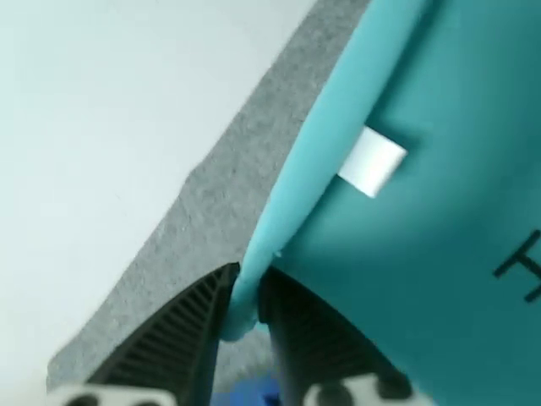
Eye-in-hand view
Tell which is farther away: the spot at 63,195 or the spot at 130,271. the spot at 130,271
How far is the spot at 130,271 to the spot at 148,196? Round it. approximately 10 cm
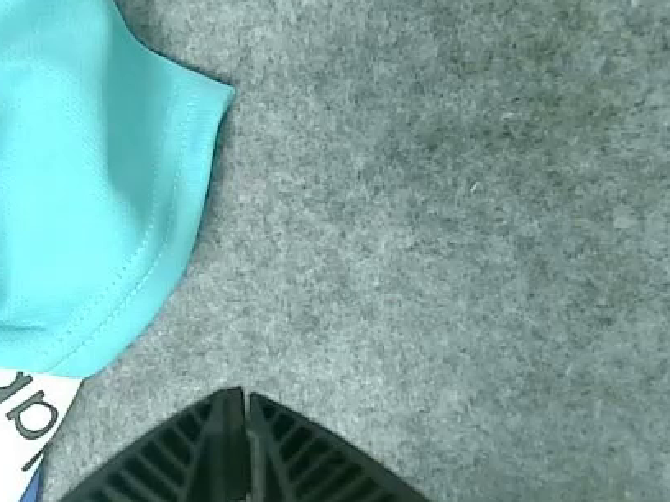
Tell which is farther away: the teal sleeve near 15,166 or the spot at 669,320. the spot at 669,320
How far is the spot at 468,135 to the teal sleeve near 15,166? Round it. approximately 13 cm
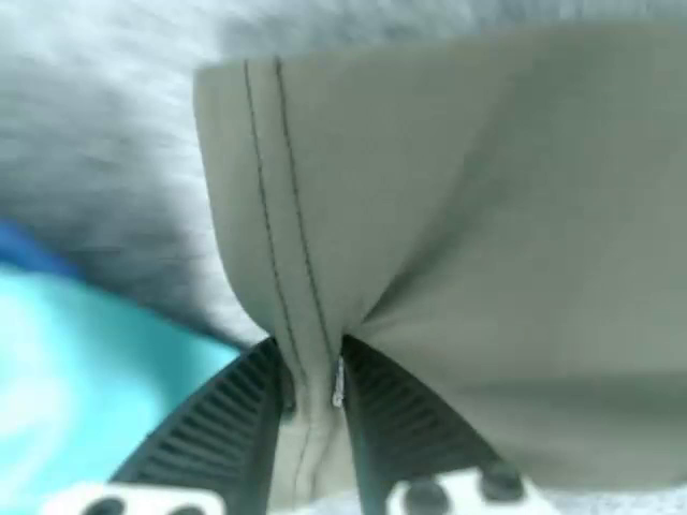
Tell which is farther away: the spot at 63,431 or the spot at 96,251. the spot at 96,251
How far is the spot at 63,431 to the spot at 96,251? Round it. approximately 5 cm
